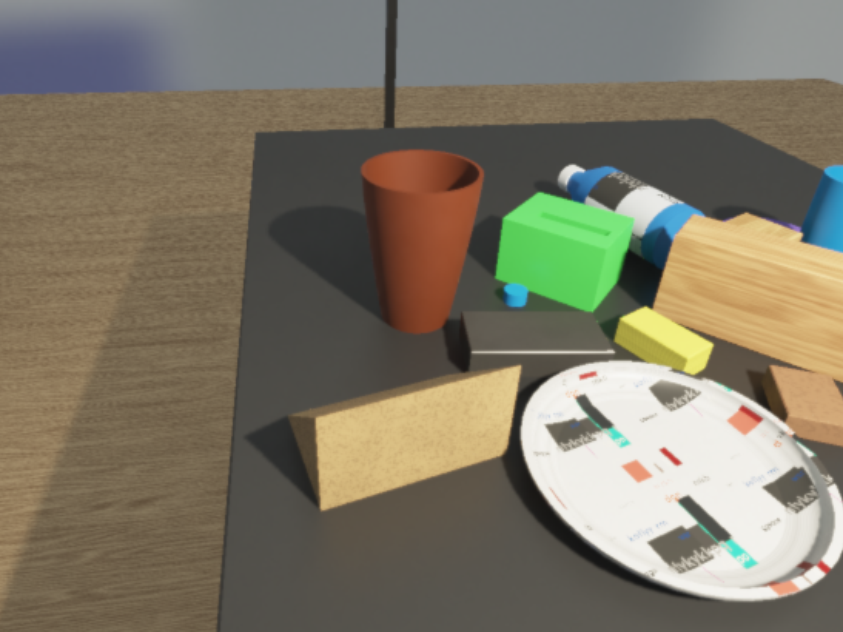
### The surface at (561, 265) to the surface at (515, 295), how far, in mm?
45

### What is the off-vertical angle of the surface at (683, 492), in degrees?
90

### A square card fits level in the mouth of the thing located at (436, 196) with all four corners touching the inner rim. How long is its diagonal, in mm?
81

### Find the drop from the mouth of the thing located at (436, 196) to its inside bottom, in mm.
118

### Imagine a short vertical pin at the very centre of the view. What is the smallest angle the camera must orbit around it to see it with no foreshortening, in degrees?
35

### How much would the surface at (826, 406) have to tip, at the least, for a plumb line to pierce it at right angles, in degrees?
0

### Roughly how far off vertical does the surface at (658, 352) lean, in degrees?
1

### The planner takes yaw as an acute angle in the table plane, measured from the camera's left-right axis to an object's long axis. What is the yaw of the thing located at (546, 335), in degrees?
5

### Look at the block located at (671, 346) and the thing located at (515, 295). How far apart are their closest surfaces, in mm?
78

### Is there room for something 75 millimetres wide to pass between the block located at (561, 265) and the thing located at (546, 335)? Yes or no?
No

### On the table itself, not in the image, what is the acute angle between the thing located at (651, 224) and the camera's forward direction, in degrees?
27

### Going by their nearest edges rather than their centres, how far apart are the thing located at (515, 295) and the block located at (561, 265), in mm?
14

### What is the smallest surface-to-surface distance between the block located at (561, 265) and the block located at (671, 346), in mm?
36

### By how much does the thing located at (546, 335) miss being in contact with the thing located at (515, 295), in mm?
39

